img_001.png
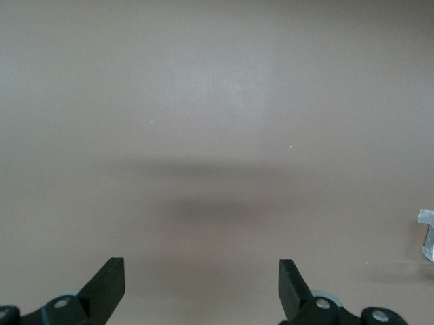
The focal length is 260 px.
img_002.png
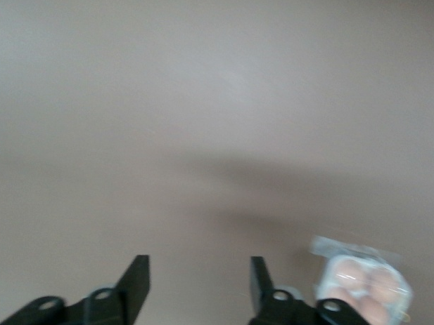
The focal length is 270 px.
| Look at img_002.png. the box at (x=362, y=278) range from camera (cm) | 39 |
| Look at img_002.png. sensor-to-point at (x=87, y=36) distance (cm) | 41 |
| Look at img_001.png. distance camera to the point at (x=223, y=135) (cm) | 51 |
